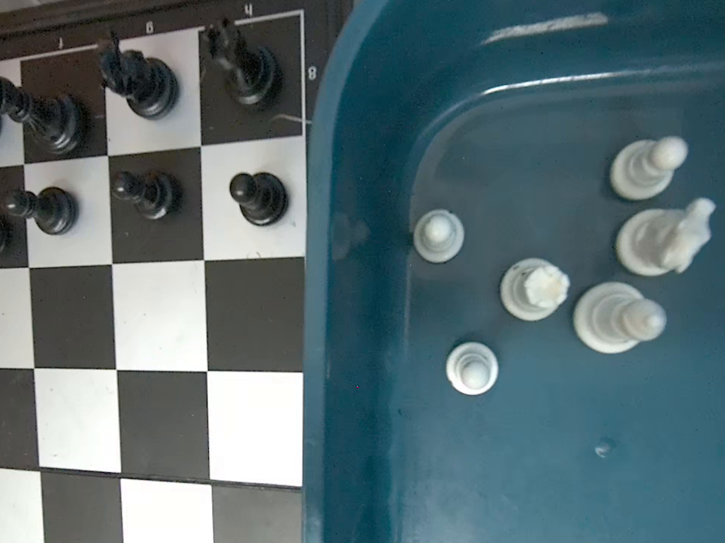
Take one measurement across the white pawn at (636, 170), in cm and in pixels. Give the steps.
True size ≈ 2.0 cm
Opposite edges: (610, 174), (681, 164)
Size in pixels = √((681 - 610)² + (174 - 164)²) = 72 px
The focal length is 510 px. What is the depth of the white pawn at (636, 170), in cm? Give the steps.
Depth = focal length × true size / size in pixels = 510 × 2.0 / 72 = 14.2 cm
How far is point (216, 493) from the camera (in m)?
0.176
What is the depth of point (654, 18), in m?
0.134
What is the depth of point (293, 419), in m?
0.167
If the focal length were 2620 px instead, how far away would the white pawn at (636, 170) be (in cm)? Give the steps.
Depth = focal length × true size / size in pixels = 2620 × 2.0 / 72 = 72.8 cm
